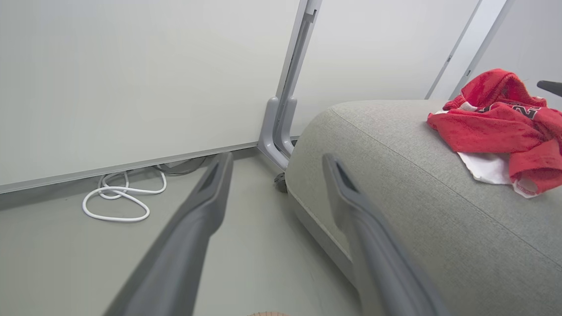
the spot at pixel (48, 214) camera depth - 523 mm
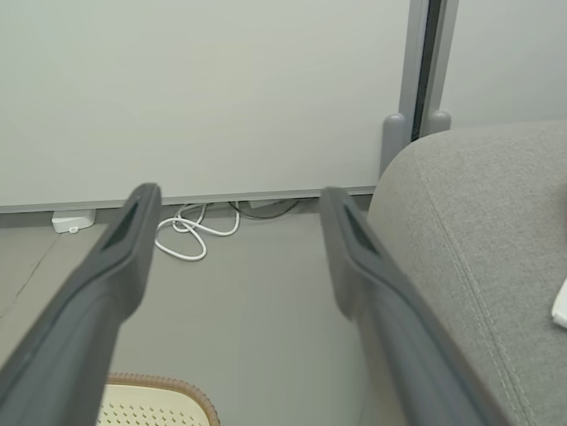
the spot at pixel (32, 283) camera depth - 785 mm
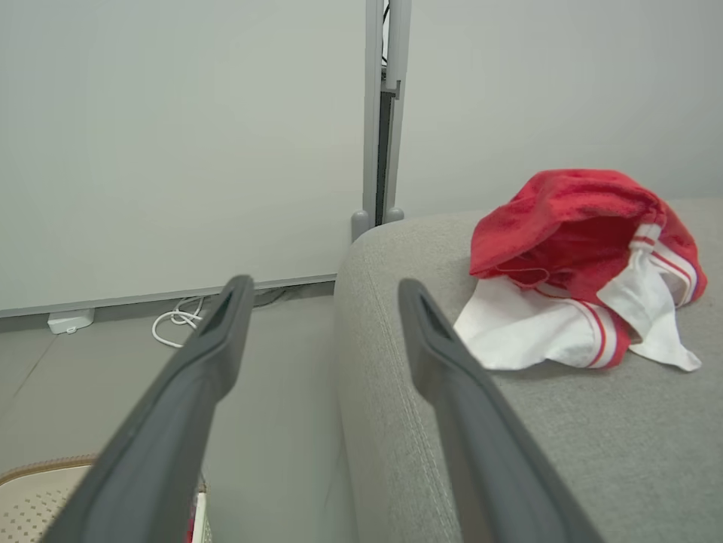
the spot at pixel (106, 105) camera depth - 593 mm
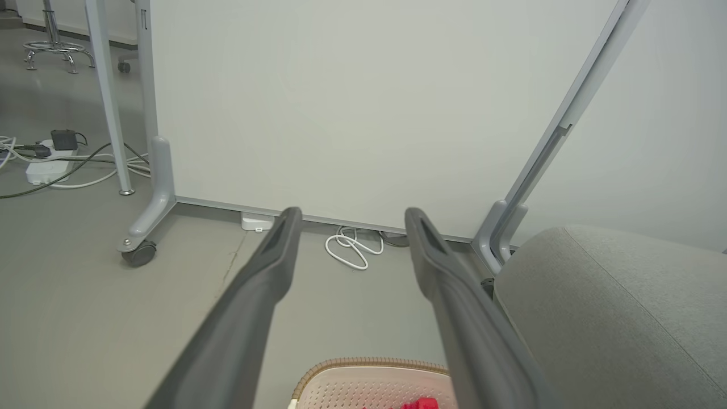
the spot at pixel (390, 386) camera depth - 447 mm
